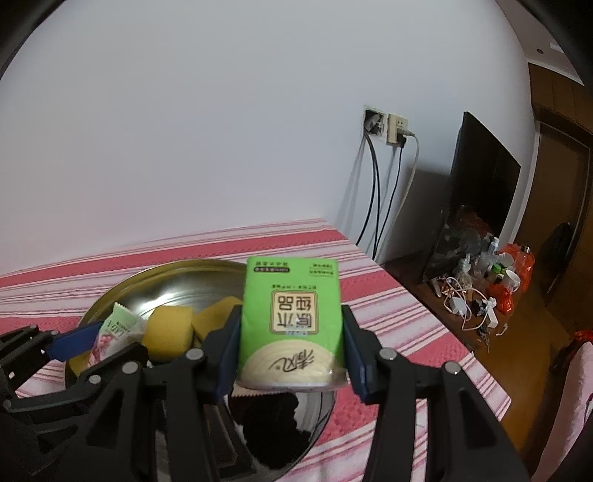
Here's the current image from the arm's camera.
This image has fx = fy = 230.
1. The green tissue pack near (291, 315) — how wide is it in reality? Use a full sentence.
Measured across, the green tissue pack near (291, 315) comes to 0.049 m.
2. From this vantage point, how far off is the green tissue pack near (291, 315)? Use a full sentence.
In this image, the depth of the green tissue pack near (291, 315) is roughly 0.107 m.
